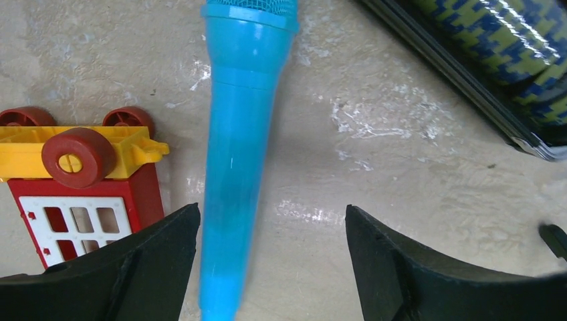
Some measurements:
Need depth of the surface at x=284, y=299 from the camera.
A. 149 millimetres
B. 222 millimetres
B. 222 millimetres

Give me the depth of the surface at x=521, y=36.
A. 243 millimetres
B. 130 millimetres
B. 130 millimetres

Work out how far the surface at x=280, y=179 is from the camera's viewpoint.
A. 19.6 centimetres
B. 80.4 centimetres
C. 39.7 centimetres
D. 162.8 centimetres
A. 19.6 centimetres

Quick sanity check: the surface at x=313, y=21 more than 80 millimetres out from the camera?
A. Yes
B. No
A. Yes

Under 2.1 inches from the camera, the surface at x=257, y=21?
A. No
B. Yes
A. No

